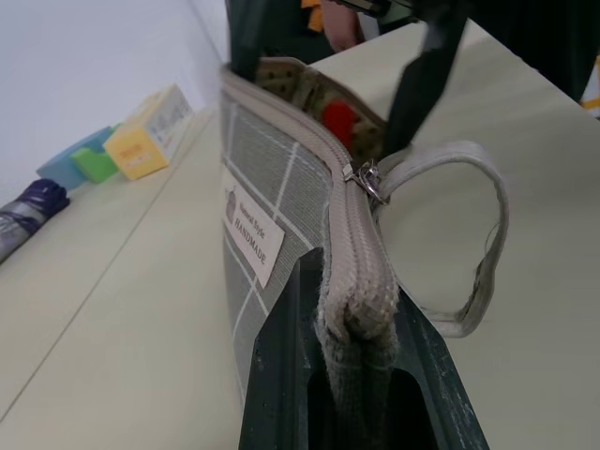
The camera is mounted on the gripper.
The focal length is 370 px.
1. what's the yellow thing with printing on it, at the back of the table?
a small box
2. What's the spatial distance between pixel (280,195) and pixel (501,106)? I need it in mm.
223
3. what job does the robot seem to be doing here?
it seems to be holding a zippered pouch open to put something in or take something out.
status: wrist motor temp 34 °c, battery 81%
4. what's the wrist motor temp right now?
34 °c
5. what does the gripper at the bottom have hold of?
the end of a zippered pouch
